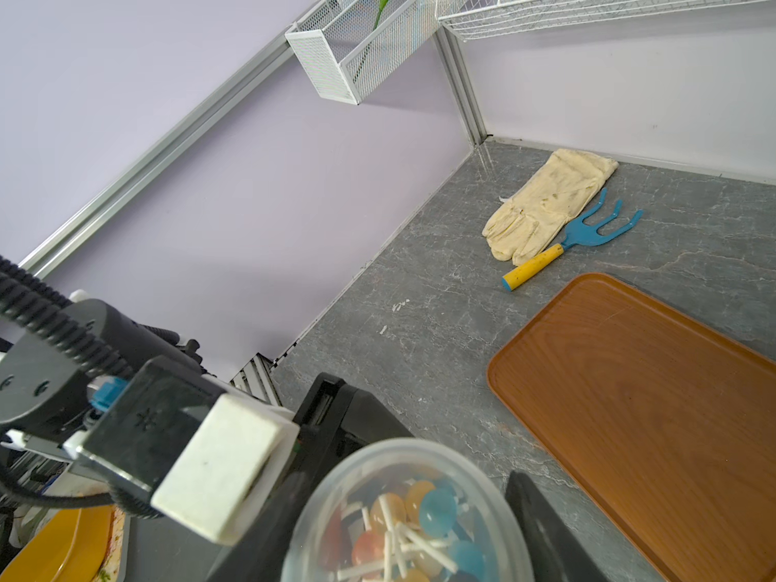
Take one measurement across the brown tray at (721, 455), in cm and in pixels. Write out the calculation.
True size: about 22.1 cm
Opposite edges: (601, 507), (748, 349)
Apparent size = sqrt((748 - 601)^2 + (507 - 349)^2) = 216 px
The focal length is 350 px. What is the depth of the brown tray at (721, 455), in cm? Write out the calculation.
Depth = focal length * true size / apparent size = 350 * 22.1 / 216 = 35.8 cm
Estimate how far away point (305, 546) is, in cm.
8.0
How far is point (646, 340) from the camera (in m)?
0.419
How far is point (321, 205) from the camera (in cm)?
71.5
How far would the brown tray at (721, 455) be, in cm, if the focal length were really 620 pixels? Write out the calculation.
Depth = focal length * true size / apparent size = 620 * 22.1 / 216 = 63.4 cm
